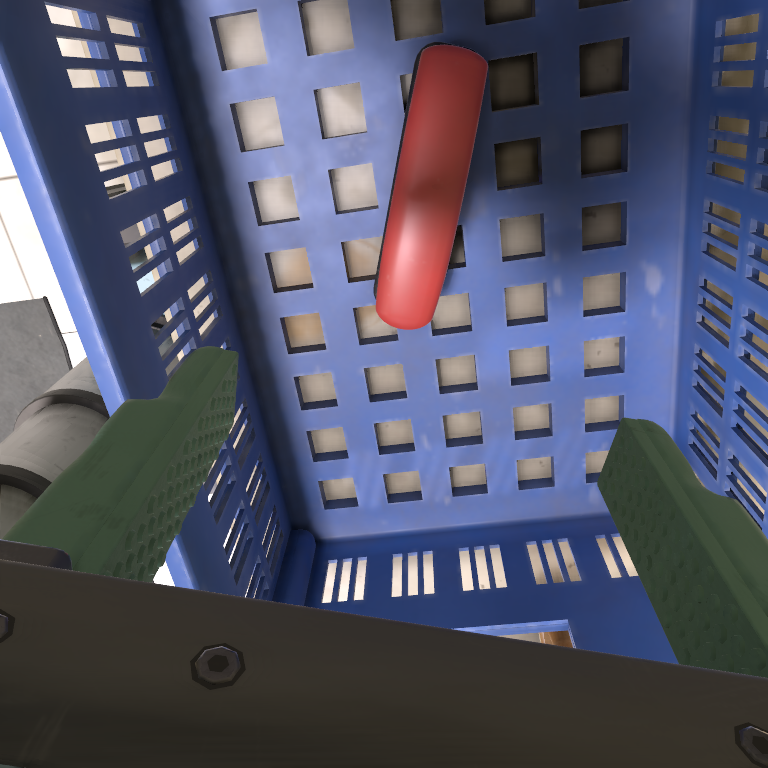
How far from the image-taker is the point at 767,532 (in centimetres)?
31.6

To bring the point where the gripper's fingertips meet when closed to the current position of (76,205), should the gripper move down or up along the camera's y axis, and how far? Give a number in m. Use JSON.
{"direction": "up", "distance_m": 0.076}

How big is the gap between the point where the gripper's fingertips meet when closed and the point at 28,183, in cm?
16.9

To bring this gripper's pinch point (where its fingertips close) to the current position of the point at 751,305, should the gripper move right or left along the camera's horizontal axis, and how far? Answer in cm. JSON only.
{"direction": "right", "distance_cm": 16.8}

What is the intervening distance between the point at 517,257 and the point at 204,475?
0.989 feet

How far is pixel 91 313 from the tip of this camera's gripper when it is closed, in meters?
0.154

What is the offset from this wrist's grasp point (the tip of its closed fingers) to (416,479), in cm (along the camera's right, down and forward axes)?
(1.4, 6.3, 31.8)

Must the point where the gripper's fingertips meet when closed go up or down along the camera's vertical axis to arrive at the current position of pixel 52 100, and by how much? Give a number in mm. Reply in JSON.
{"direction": "up", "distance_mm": 112}

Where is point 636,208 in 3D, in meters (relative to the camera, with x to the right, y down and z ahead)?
(0.148, -0.103, 0.368)

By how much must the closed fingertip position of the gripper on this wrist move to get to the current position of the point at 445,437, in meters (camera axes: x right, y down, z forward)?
(0.035, 0.030, 0.301)

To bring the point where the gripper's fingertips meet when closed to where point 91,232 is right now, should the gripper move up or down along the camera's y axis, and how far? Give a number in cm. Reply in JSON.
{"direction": "up", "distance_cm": 6.7}

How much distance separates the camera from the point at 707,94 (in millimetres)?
324

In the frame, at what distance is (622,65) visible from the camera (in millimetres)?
346

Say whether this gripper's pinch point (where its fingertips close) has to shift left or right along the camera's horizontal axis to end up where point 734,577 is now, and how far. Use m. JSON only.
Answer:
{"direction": "right", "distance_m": 0.047}

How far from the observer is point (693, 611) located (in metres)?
0.107

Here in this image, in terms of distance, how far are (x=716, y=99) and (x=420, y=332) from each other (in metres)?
0.202

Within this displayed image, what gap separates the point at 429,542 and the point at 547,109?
298 mm

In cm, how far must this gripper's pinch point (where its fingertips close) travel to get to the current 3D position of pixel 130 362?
16.1

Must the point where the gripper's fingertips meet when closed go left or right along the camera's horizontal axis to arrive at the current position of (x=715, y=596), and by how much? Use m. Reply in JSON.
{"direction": "right", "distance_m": 0.044}

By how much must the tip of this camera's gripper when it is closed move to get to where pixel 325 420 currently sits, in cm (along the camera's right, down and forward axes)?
(-5.1, 1.7, 28.5)
